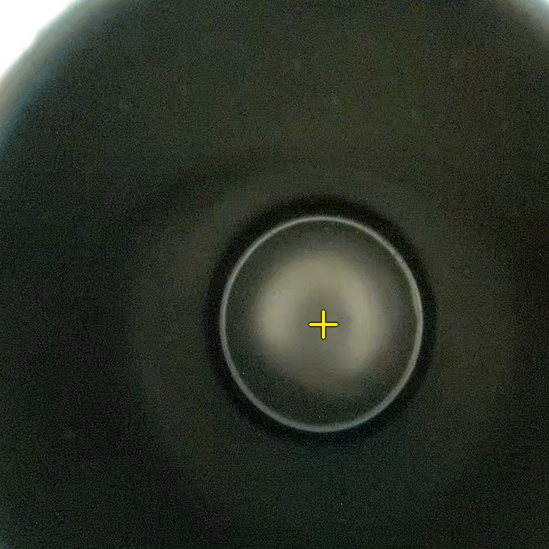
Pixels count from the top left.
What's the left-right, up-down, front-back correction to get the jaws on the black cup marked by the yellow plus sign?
right 1 mm, up 26 mm and forward 55 mm
